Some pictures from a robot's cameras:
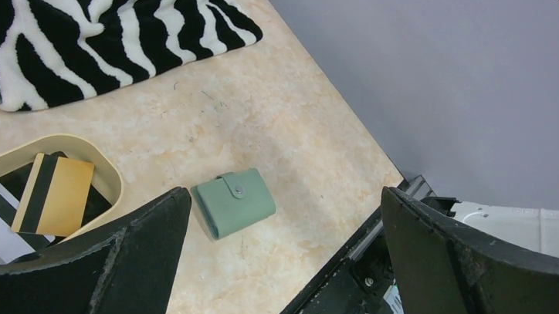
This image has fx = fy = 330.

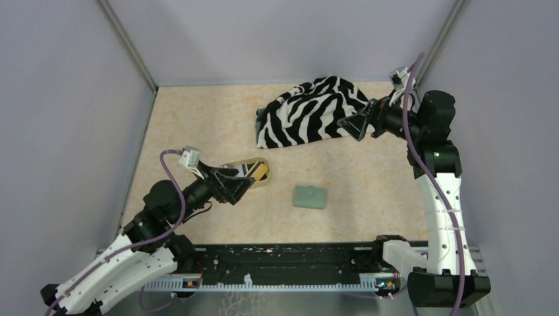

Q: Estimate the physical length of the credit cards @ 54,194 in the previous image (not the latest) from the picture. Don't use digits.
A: Eight centimetres
